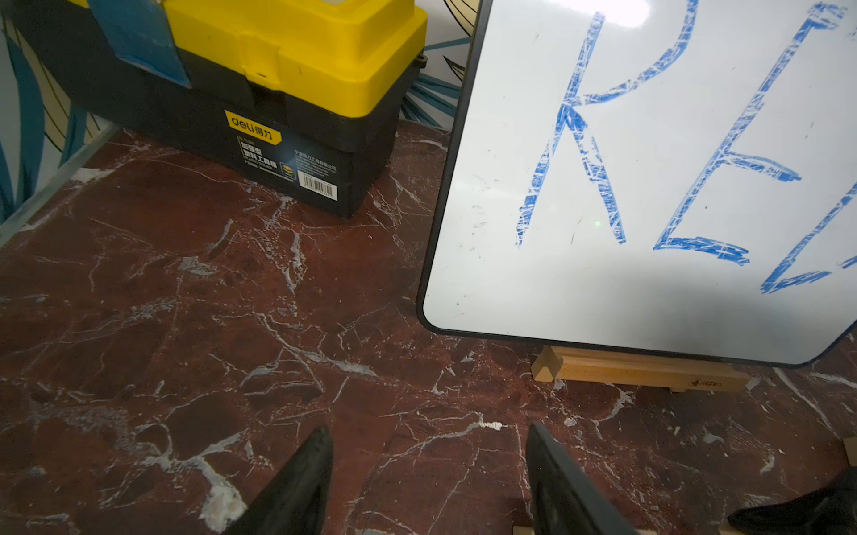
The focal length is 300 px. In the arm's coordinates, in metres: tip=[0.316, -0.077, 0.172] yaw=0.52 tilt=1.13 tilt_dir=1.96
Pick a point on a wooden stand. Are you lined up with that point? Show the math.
Wooden stand: pixel (560, 363)
Going straight down, the gripper lands at: (369, 474)
Error right in the picture ≈ 0.137 m
Error up in the picture ≈ 0.069 m
Picture right, in the arm's axes = (cos(yaw), sin(yaw)) = (cos(0.52), sin(0.52)) = (0.868, 0.497)
Picture up, in the arm's axes = (-sin(yaw), cos(yaw)) = (-0.497, 0.868)
Move = error right × picture right + error up × picture up = 0.137 × (0.868, 0.497) + 0.069 × (-0.497, 0.868) = (0.085, 0.128) m
Target = tip + move = (0.316, -0.077) + (0.085, 0.128) = (0.401, 0.051) m
Length of the move = √(0.085² + 0.128²) = 0.154 m
Lined up (within 0.02 m)? 0.154 ≥ 0.02, so no
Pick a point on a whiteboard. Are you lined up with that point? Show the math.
Whiteboard: pixel (647, 218)
Going straight down, the gripper lands at: (369, 474)
Error right in the picture ≈ 0.157 m
Error up in the picture ≈ 0.133 m
Picture right, in the arm's axes = (cos(yaw), sin(yaw)) = (cos(0.52), sin(0.52)) = (0.868, 0.497)
Picture up, in the arm's axes = (-sin(yaw), cos(yaw)) = (-0.497, 0.868)
Move = error right × picture right + error up × picture up = 0.157 × (0.868, 0.497) + 0.133 × (-0.497, 0.868) = (0.070, 0.193) m
Target = tip + move = (0.316, -0.077) + (0.070, 0.193) = (0.386, 0.116) m
Length of the move = √(0.070² + 0.193²) = 0.205 m
Lined up (within 0.02 m)? 0.205 ≥ 0.02, so no
